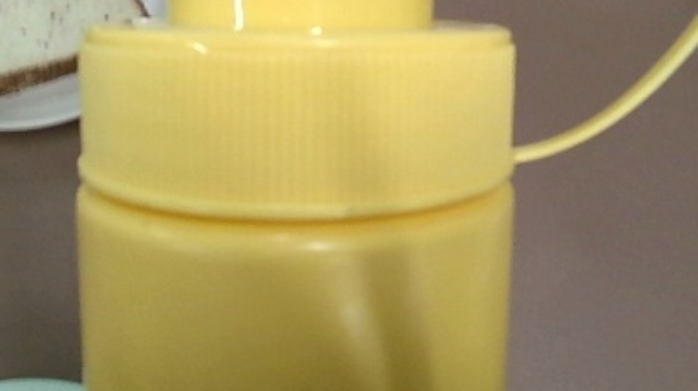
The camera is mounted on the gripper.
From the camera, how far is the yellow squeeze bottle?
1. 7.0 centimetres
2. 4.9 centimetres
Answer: 1
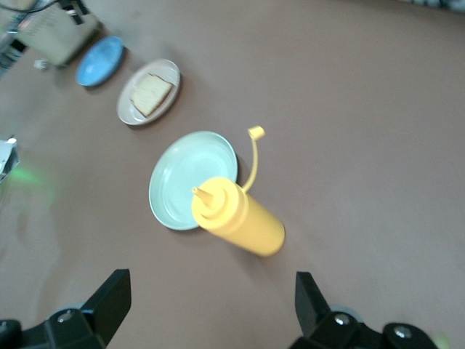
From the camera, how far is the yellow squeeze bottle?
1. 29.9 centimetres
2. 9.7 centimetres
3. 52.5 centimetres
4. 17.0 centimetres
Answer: 1
